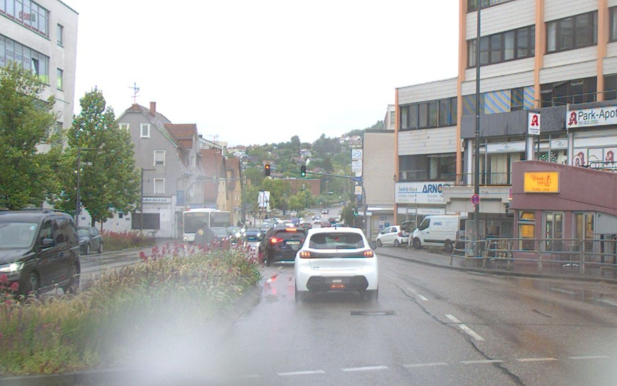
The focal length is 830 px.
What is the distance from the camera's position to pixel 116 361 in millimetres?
8381

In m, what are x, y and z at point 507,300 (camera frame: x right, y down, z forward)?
(4.09, 2.11, 16.81)

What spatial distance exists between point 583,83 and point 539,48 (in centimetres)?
415

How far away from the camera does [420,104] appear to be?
61669 millimetres

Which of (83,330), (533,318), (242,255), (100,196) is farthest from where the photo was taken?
(100,196)

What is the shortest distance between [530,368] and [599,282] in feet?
46.5

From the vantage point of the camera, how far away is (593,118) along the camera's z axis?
3996cm

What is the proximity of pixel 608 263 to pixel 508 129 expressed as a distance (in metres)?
19.6

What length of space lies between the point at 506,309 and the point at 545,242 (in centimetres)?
1490

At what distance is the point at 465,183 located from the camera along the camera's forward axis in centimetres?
4887

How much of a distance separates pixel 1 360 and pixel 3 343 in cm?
26

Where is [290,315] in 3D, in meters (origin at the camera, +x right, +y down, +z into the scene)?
(-0.32, 2.17, 15.48)

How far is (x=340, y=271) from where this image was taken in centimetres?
1589

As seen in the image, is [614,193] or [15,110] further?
[15,110]

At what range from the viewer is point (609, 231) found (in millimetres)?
26710

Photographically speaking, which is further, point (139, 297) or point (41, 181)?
point (41, 181)

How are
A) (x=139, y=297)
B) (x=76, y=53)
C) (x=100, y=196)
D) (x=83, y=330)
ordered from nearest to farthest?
1. (x=83, y=330)
2. (x=139, y=297)
3. (x=100, y=196)
4. (x=76, y=53)

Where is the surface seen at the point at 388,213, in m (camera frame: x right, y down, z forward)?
(7.57, 1.86, 78.14)

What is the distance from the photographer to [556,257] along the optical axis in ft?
94.3

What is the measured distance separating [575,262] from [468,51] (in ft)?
119

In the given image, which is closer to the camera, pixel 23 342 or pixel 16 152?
pixel 23 342

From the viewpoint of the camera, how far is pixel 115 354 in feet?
27.8

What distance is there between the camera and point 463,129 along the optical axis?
4876 centimetres
